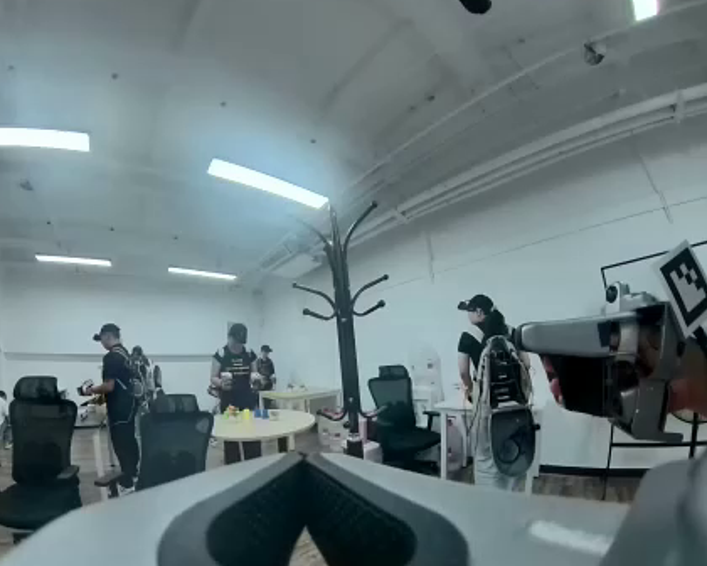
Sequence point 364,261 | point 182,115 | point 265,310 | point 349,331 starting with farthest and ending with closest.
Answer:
point 265,310 > point 364,261 > point 182,115 > point 349,331

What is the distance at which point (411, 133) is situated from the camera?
113.33 inches

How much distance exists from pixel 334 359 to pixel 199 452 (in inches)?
107.99

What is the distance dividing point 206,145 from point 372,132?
1828 mm

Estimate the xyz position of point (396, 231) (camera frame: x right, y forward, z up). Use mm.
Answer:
(567, 3417, 677)

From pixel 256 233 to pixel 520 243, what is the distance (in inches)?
140.60

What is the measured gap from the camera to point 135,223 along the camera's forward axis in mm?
2908

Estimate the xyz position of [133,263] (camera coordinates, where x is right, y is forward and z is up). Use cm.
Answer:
(-396.6, 362.0, 53.2)

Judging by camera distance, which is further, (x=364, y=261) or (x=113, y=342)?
(x=364, y=261)

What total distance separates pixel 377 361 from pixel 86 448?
433.1 centimetres

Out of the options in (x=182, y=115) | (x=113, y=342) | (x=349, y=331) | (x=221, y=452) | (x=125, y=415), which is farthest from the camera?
(x=221, y=452)

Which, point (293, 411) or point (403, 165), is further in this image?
point (403, 165)

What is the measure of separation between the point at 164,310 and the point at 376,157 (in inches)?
179.43

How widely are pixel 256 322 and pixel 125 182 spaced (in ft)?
12.998

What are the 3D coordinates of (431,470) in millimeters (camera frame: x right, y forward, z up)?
(842, 2049, -1752)

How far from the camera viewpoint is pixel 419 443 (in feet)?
6.318

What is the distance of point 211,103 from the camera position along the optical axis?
1.980m

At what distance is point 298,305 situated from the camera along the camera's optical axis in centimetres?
464.3

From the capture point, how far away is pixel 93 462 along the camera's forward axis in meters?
1.481

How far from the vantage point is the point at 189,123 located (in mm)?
2065

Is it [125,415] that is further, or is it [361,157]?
[361,157]

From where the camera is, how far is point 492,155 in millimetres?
2591

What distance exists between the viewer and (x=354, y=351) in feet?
2.449
